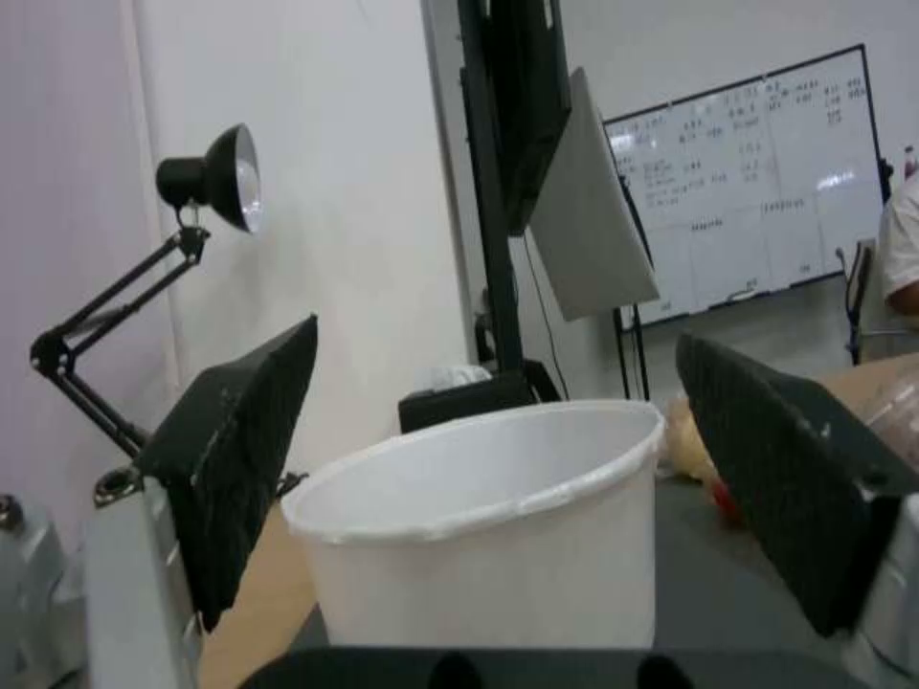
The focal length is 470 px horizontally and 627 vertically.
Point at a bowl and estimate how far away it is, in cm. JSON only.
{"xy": [489, 535], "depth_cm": 19.3}
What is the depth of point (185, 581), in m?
0.079
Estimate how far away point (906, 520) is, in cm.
6.7
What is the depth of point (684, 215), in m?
2.724
